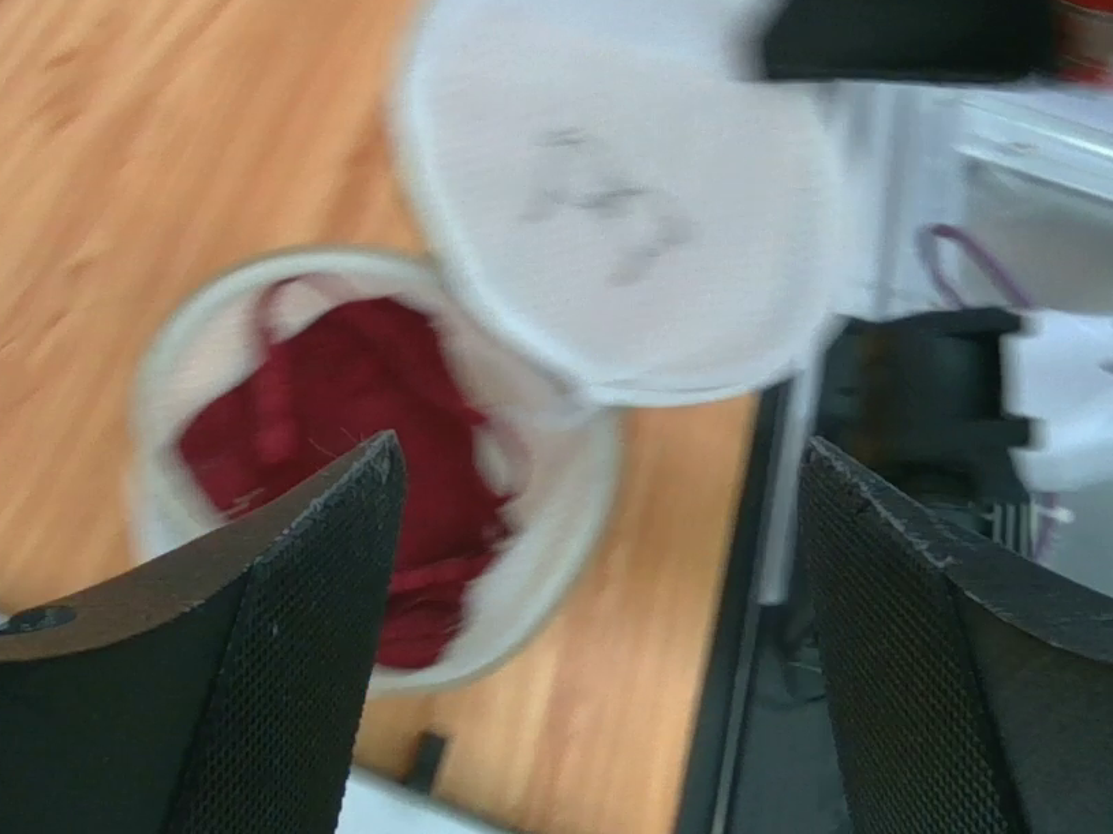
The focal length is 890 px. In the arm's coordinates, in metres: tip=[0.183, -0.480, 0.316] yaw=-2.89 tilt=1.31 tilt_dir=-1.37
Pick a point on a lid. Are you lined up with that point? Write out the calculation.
Lid: at (607, 160)
Spot straight below the gripper: (499, 651)
Gap right in the picture ~ 0.014 m
Gap up in the picture ~ 0.123 m
Picture right, in the arm's axes = (cos(yaw), sin(yaw)) = (cos(-2.89), sin(-2.89)) = (-0.969, -0.249)
Picture up, in the arm's axes = (-sin(yaw), cos(yaw)) = (0.249, -0.969)
Move = gap right * picture right + gap up * picture up = 0.014 * (-0.969, -0.249) + 0.123 * (0.249, -0.969) = (0.017, -0.123) m
New position = tip + move = (0.183, -0.480) + (0.017, -0.123) = (0.200, -0.603) m
Distance to move = sqrt(0.017**2 + (-0.123)**2) = 0.124 m
Lined up (within 0.02 m)? 0.124 >= 0.02, so no
